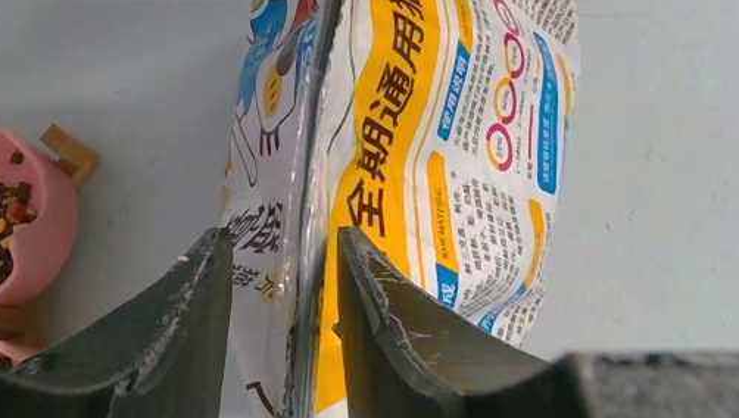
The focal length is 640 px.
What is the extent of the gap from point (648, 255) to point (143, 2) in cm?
40.5

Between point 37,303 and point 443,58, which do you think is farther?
point 37,303

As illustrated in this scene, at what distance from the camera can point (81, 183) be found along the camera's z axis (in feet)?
1.468

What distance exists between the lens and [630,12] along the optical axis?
0.430 m

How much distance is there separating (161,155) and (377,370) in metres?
0.400

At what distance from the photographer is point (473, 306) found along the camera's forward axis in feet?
0.706

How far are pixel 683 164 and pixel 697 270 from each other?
0.063m

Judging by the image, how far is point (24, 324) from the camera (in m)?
0.412

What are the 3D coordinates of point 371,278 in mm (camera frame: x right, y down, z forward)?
(0, 12, 109)

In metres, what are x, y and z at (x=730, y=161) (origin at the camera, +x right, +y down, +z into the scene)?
(0.210, -0.029, 0.398)

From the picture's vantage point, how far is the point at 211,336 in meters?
0.106

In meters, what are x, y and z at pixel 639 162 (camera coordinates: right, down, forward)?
(0.161, -0.029, 0.404)

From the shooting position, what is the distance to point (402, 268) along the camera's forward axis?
0.186 metres

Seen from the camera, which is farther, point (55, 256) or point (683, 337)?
point (55, 256)

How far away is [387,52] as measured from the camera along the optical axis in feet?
0.596

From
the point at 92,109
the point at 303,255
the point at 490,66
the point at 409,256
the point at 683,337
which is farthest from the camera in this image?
the point at 92,109

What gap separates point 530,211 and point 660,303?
0.175 metres

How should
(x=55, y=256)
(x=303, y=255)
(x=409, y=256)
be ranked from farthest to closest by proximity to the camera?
(x=55, y=256) > (x=409, y=256) > (x=303, y=255)

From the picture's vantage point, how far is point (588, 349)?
1.249 ft

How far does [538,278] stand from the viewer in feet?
0.838

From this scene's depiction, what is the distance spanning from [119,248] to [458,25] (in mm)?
312

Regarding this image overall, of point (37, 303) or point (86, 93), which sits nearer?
point (37, 303)
